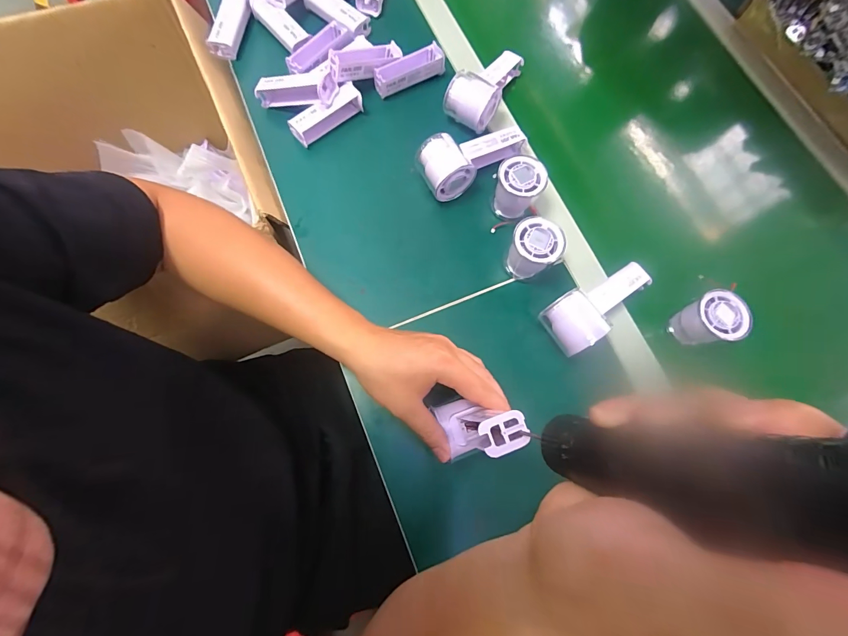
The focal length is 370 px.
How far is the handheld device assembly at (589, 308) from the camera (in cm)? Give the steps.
Opposite edges: (553, 338), (645, 270)
True size ≈ 13.2 cm
Apparent size = √((645 − 553)² + (338 − 270)²) = 114 px
Distance = focal length × true size ÷ apparent size = 370 × 13.2 ÷ 114 = 42.8 cm
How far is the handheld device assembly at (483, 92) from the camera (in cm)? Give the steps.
Opposite edges: (509, 50), (463, 125)
True size ≈ 12.1 cm
Apparent size = √((509 − 463)² + (125 − 50)²) = 88 px
Distance = focal length × true size ÷ apparent size = 370 × 12.1 ÷ 88 = 50.9 cm
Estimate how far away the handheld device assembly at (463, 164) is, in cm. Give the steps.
Opposite edges: (429, 189), (518, 127)
True size ≈ 13.9 cm
Apparent size = √((518 − 429)² + (189 − 127)²) = 108 px
Distance = focal length × true size ÷ apparent size = 370 × 13.9 ÷ 108 = 47.6 cm
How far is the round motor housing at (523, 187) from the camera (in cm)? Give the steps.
Opposite edges: (520, 155), (520, 217)
True size ≈ 7.7 cm
Apparent size = 217 − 155 = 62 px
Distance = focal length × true size ÷ apparent size = 370 × 7.7 ÷ 62 = 46.0 cm
